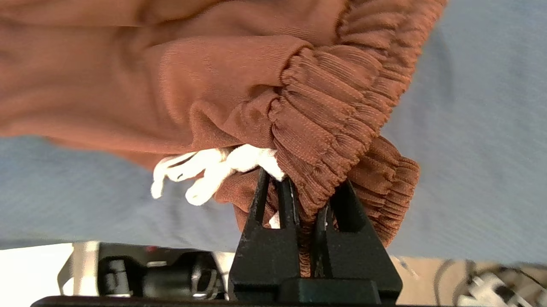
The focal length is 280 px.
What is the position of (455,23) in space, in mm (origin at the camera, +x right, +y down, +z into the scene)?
(123, -89, 184)

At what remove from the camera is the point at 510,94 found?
0.196m

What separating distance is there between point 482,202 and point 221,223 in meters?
0.228

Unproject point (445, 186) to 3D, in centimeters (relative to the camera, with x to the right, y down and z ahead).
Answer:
(14.2, 2.6, 22.7)

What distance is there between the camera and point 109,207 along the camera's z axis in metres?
0.264

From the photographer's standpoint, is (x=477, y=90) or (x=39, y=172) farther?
(x=39, y=172)

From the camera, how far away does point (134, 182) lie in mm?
252

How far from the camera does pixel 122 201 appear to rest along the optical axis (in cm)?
26.0

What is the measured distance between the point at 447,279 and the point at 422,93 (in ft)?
2.903

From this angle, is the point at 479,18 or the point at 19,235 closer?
the point at 479,18

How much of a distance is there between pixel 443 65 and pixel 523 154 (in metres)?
0.098

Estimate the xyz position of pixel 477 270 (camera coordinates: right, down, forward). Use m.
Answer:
(0.627, 0.357, 0.839)

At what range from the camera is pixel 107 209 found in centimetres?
26.5

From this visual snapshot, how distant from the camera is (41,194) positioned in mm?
270

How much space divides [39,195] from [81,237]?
5.8cm

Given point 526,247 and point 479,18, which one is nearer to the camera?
point 479,18

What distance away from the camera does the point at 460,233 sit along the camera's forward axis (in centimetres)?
24.5

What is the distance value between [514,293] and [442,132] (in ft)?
2.985

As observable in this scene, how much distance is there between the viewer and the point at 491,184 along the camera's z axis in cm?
22.4

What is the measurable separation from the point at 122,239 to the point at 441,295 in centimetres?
96.0

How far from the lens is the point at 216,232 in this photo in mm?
262
